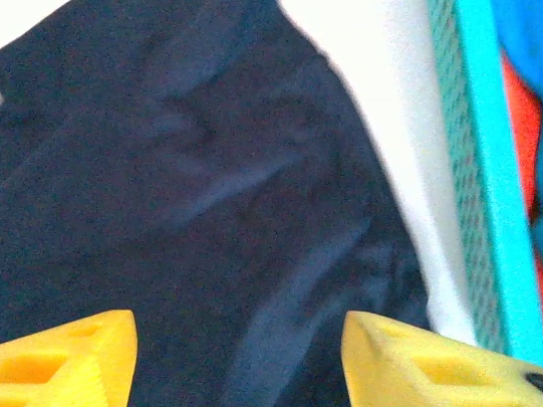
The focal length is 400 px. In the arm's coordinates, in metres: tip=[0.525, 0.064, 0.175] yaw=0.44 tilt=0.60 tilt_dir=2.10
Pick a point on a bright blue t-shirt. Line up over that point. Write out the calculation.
Bright blue t-shirt: pixel (528, 8)
Where the gripper would land: (254, 273)
Error right in the image ≈ 0.118 m
Error up in the image ≈ 0.120 m
Image right, in the arm's axes = (cos(yaw), sin(yaw)) = (cos(0.44), sin(0.44)) = (0.905, 0.426)
Image up, in the arm's axes = (-sin(yaw), cos(yaw)) = (-0.426, 0.905)
Move = error right * image right + error up * image up = 0.118 * (0.905, 0.426) + 0.120 * (-0.426, 0.905) = (0.056, 0.159) m
New position = tip + move = (0.525, 0.064) + (0.056, 0.159) = (0.581, 0.223) m
Distance to move = sqrt(0.056^2 + 0.159^2) = 0.169 m
Already lined up (within 0.02 m)? 0.169 >= 0.02, so no
